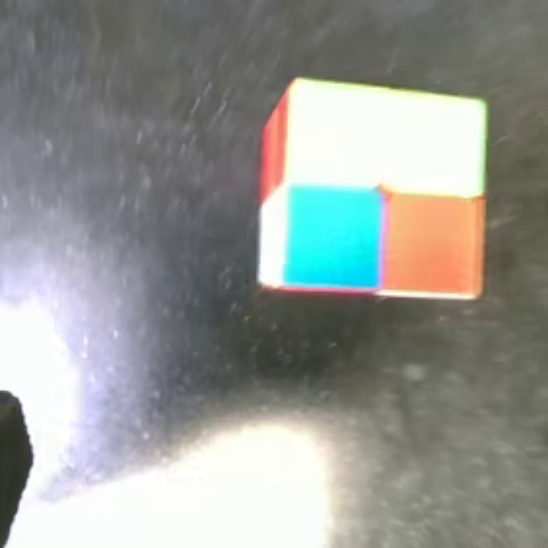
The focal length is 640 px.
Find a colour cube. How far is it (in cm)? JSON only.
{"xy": [374, 193], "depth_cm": 15.5}
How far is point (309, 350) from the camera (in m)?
0.20
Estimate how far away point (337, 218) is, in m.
0.15
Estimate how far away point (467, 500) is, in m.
0.20
